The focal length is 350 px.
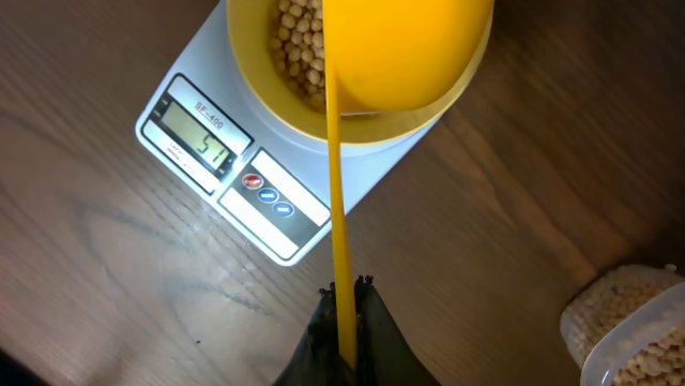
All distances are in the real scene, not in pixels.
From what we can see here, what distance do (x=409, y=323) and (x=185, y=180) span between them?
0.664 ft

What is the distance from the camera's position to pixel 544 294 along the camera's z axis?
262 millimetres

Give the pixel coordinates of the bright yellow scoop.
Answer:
[407,48]

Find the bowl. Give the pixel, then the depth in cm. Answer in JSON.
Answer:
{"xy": [252, 59], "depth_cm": 17.1}

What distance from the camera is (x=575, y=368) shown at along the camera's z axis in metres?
0.27

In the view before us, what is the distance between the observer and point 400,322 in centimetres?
27.6

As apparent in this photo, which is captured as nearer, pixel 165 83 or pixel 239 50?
pixel 239 50

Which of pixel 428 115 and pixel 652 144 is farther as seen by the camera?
pixel 652 144

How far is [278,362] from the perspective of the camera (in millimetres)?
292

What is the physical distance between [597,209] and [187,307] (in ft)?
1.06

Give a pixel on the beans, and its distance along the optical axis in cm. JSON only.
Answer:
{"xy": [300, 48], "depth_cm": 18.9}

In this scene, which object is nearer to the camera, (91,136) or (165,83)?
(165,83)

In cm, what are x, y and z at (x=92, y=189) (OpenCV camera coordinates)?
(-19.5, -0.2, 27.2)

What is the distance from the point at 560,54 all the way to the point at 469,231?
0.13 metres

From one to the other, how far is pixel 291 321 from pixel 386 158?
0.510ft

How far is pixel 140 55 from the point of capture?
0.25 metres

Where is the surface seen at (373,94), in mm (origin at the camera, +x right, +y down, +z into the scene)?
(11, -30, 108)

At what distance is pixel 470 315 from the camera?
270 mm

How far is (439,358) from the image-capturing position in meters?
0.28

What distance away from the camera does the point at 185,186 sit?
266mm
